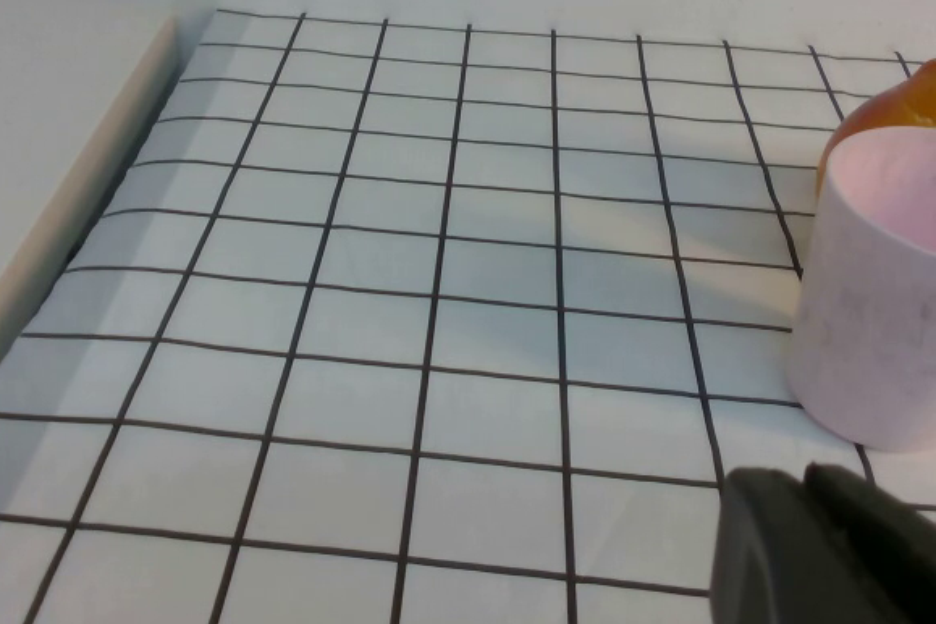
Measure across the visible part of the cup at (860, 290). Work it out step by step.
True size ~ 10.3 cm
Opposite edges: (860, 133), (860, 443)
Size in the image = 443 - 133 = 310 px
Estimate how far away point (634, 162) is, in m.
0.456
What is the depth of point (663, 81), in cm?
51.8
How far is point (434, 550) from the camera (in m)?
0.287
